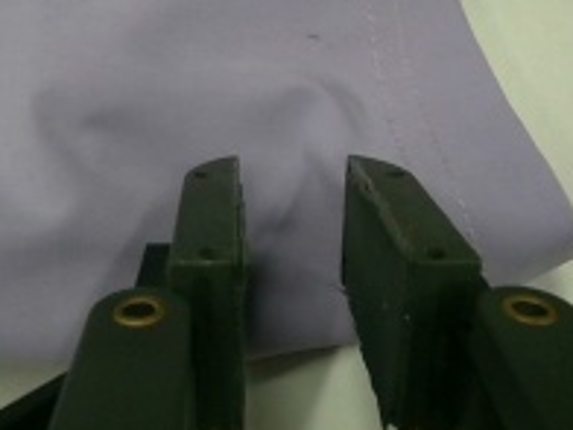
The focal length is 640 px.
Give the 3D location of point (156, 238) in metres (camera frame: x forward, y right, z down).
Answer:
(0.098, -0.020, 0.004)

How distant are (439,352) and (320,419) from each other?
0.040m

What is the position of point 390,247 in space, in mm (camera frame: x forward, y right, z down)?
(80, 13, 4)

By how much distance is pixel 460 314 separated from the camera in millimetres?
76

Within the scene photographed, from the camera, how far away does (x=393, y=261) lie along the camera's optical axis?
0.078m

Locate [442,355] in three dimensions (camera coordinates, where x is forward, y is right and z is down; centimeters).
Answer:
(7.8, 1.8, 1.6)

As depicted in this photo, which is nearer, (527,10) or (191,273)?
(191,273)

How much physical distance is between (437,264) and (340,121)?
0.145ft

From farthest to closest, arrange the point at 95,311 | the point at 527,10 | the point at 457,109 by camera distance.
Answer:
1. the point at 527,10
2. the point at 457,109
3. the point at 95,311

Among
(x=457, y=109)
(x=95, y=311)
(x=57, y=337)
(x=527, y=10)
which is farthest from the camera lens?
(x=527, y=10)

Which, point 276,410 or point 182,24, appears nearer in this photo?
point 276,410

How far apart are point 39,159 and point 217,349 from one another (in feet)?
0.155

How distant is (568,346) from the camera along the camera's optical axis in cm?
6.7

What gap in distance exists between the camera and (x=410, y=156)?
0.109 m

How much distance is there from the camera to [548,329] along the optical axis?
69 millimetres

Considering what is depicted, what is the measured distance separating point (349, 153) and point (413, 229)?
3.1 cm

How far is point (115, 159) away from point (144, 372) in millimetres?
51

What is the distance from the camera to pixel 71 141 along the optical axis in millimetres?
104

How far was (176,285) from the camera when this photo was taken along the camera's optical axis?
74 mm

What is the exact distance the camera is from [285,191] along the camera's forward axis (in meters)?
0.105

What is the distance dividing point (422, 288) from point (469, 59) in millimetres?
68

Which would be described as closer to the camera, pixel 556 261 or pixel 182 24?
pixel 556 261

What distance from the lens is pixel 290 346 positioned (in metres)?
0.096
